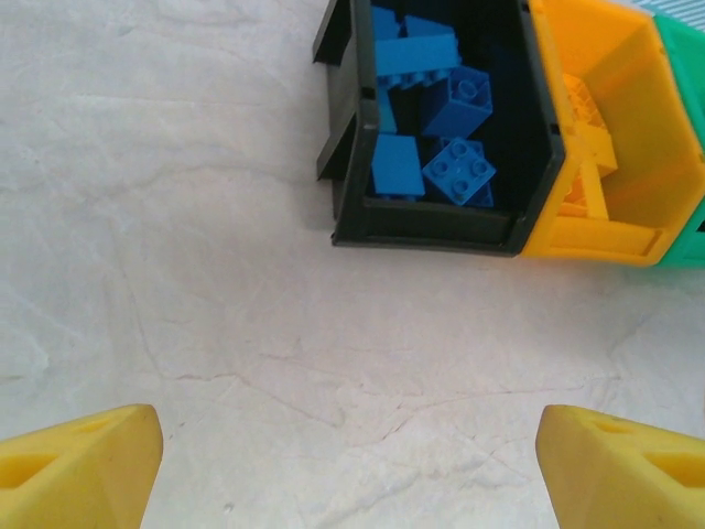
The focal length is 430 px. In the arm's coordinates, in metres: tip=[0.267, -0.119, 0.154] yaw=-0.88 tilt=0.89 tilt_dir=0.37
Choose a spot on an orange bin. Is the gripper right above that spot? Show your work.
Orange bin: at (628, 192)
Going straight down, the gripper lands at: (246, 433)
Gap right in the picture: about 0.260 m
Gap up in the picture: about 0.164 m
Picture right, in the arm's axes = (cos(yaw), sin(yaw)) = (cos(-0.88), sin(-0.88)) = (0.637, -0.771)
Picture up, in the arm's axes = (-sin(yaw), cos(yaw)) = (0.771, 0.637)
Move = gap right * picture right + gap up * picture up = 0.260 * (0.637, -0.771) + 0.164 * (0.771, 0.637) = (0.292, -0.096) m
Goal = tip + move = (0.267, -0.119) + (0.292, -0.096) = (0.559, -0.215) m
Distance to move = sqrt(0.292^2 + (-0.096)^2) = 0.307 m
Lined up (within 0.02 m)? 0.307 >= 0.02, so no
